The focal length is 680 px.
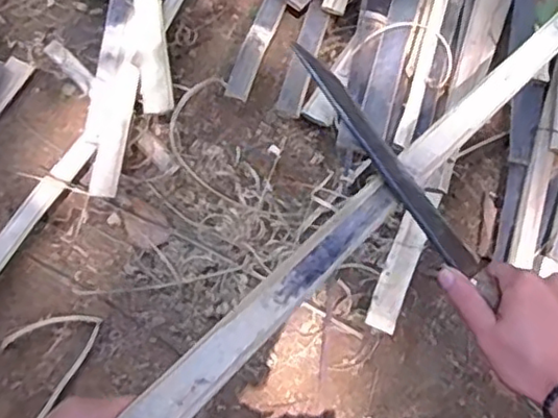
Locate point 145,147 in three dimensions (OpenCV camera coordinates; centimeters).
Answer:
(-16.4, -7.8, 85.4)

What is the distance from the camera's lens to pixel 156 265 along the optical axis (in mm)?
817

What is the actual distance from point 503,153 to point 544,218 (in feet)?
0.316

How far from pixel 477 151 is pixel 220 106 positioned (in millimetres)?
329

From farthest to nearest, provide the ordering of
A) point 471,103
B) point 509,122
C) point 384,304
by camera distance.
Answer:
point 509,122 > point 384,304 > point 471,103

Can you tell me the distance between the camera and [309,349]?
78.8 cm

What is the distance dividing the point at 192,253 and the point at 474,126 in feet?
1.226

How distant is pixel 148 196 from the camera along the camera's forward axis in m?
0.838

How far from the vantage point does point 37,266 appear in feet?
2.714

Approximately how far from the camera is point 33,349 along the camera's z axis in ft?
2.601

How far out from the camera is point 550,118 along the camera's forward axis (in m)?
0.801

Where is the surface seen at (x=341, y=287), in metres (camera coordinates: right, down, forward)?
(0.075, 0.091, 0.797)

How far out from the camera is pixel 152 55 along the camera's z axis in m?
0.798

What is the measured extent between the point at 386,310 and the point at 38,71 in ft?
1.762

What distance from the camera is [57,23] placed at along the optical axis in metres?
0.914

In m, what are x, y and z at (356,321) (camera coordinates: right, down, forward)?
(0.091, 0.129, 0.787)

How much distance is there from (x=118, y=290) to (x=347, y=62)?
390 millimetres

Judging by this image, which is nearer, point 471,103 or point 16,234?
point 471,103

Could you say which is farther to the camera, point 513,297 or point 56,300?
point 56,300

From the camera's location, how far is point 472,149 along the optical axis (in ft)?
2.685

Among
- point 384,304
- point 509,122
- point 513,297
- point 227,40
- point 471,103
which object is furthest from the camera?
point 227,40

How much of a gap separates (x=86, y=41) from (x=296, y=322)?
0.459 metres

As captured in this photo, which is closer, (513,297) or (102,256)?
(513,297)
